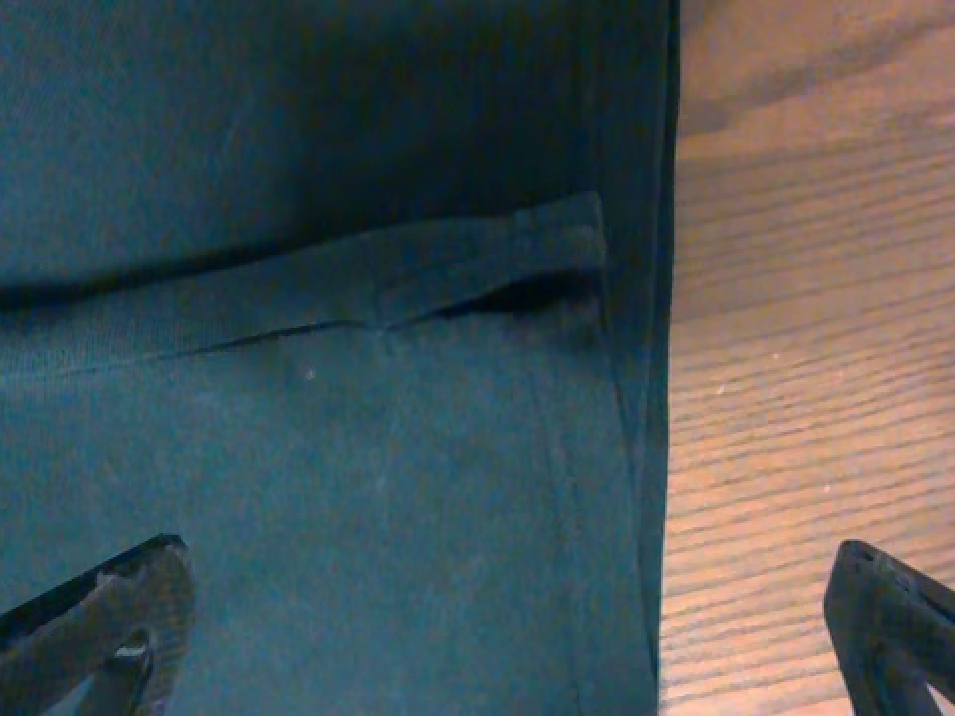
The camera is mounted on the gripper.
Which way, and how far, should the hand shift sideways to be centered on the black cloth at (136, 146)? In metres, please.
0.080 m left
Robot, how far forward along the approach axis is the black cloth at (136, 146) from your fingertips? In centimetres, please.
7.1 cm
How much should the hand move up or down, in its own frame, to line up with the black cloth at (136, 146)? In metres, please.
0.055 m up
